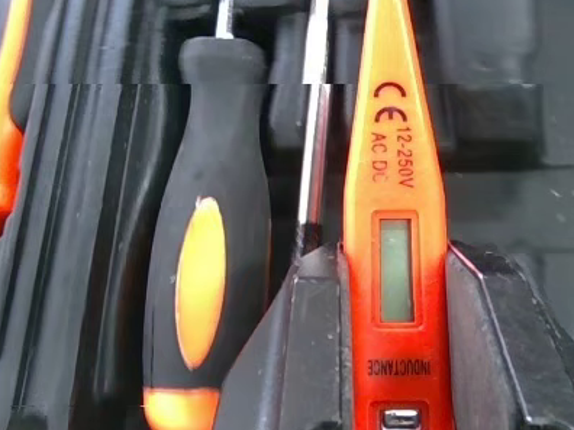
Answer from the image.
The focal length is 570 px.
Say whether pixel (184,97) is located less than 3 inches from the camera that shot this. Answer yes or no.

no

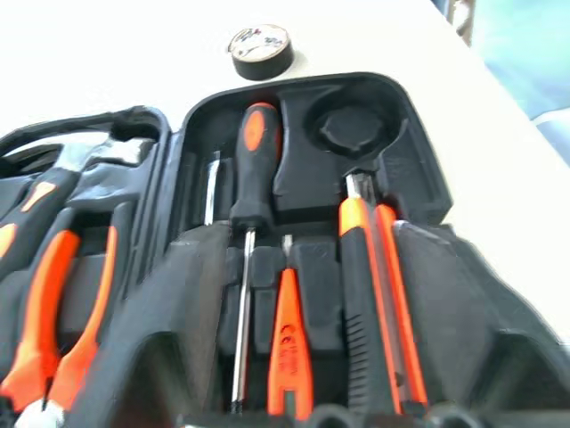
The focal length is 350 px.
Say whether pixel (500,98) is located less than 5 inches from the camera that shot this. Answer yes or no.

no

